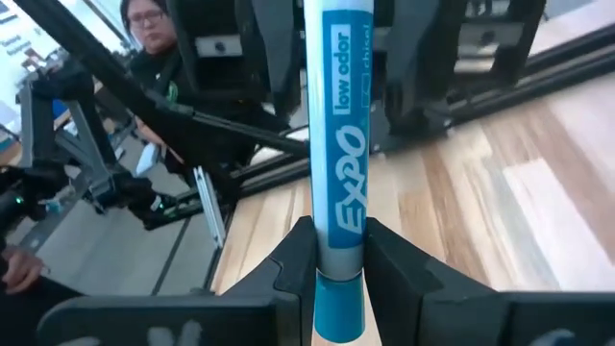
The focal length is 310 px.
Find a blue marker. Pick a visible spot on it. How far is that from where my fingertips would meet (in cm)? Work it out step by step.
Where the fingertips would meet: pixel (338, 227), depth ≈ 10.9 cm
Blue marker: pixel (335, 192), depth ≈ 8.7 cm
Forward = object depth - fingertip depth = 8.7 - 10.9 = -2.2 cm
Right of the fingertips ≈ -0.3 cm
Down from the fingertips ≈ -1.3 cm
Total distance = √(forward² + right² + down²) = √((-2.2)² + (-0.3)² + (-1.3)²) = 2.6 cm
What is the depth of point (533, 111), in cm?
40.3
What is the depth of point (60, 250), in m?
2.96
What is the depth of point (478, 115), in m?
0.44
